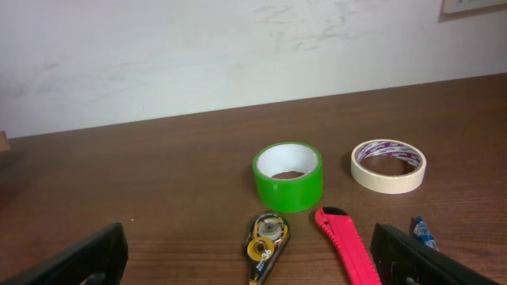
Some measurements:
| the green roll depth | 14.9 in |
| the red box cutter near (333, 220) L/R of the gripper | right |
| the green roll lateral side relative to the gripper | right |
